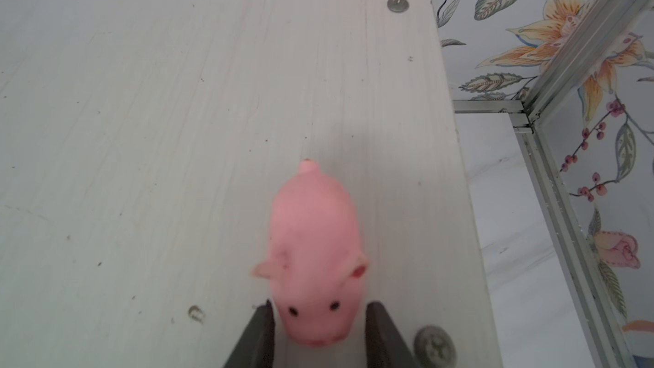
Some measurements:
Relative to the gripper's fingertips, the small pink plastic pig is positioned 0 millimetres to the right, 25 millimetres up and 4 millimetres back.
